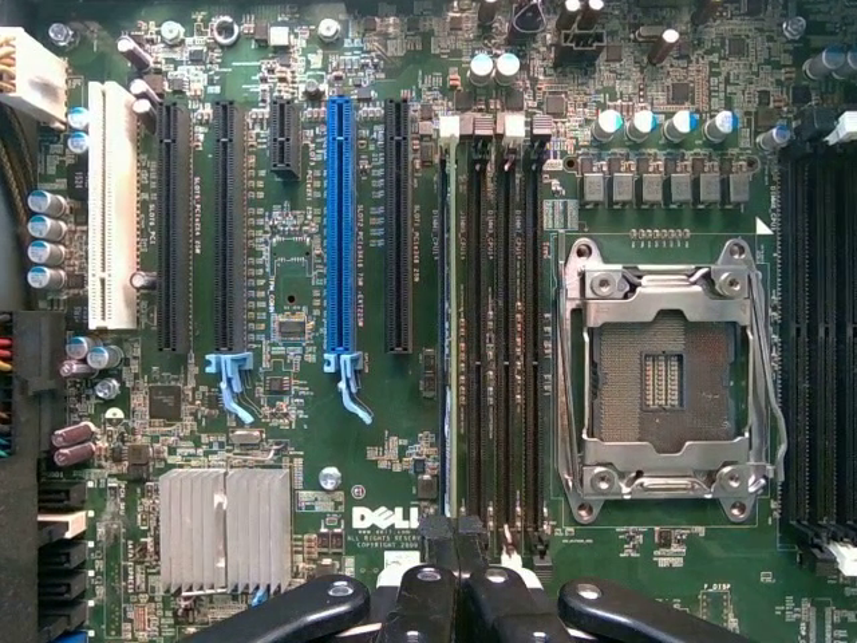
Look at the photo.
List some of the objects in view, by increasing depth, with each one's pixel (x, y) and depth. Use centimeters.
1. white expansion slot: [113, 236]; 18.4 cm
2. cylindrical capacitor: [508, 66]; 18.5 cm
3. cylindrical capacitor: [481, 70]; 18.6 cm
4. cylindrical capacitor: [683, 122]; 18.6 cm
5. cylindrical capacitor: [719, 126]; 18.6 cm
6. cylindrical capacitor: [642, 123]; 18.6 cm
7. black expansion slot: [174, 126]; 18.6 cm
8. cylindrical capacitor: [660, 50]; 18.6 cm
9. cylindrical capacitor: [70, 436]; 18.7 cm
10. cylindrical capacitor: [134, 54]; 18.7 cm
11. cylindrical capacitor: [40, 276]; 18.7 cm
12. cylindrical capacitor: [101, 356]; 18.7 cm
13. black expansion slot: [228, 118]; 18.7 cm
14. cylindrical capacitor: [830, 59]; 18.7 cm
15. cylindrical capacitor: [42, 227]; 18.8 cm
16. cylindrical capacitor: [43, 252]; 18.8 cm
17. cylindrical capacitor: [39, 201]; 18.8 cm
18. black expansion slot: [398, 215]; 18.8 cm
19. cylindrical capacitor: [85, 452]; 19.0 cm

